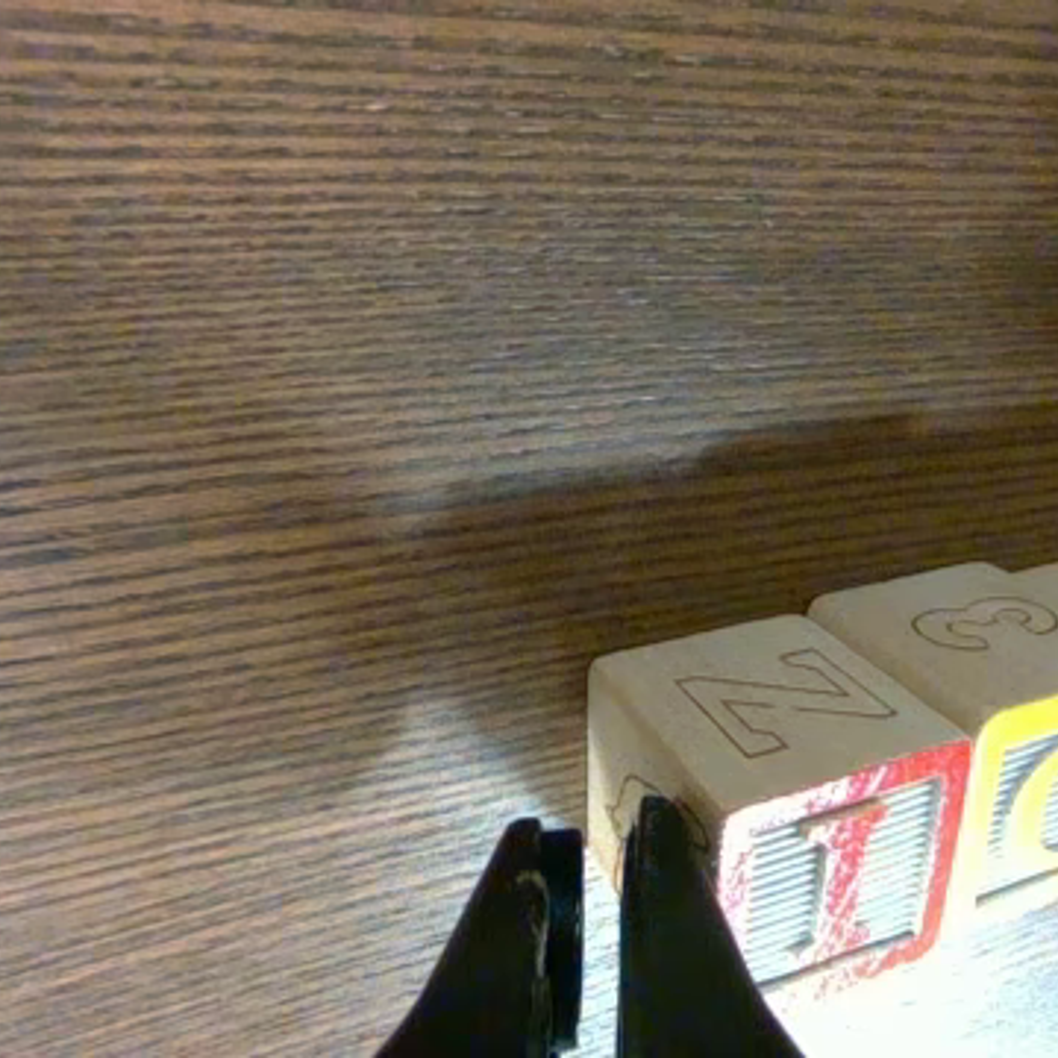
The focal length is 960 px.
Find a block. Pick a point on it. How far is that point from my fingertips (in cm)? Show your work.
Where the fingertips would meet: at (557, 868), depth ≈ 9.5 cm
Block: at (750, 721), depth ≈ 9.9 cm
Ahead = object depth − fingertip depth = 9.9 − 9.5 = 0.4 cm
Right of the fingertips ≈ 2.0 cm
Down from the fingertips ≈ -1.4 cm
Straight-line distance = √(ahead² + right² + down²) = √(0.4² + 2.0² + (-1.4)²) = 2.5 cm
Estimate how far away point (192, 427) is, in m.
0.087
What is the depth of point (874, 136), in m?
0.103
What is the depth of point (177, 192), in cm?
8.0
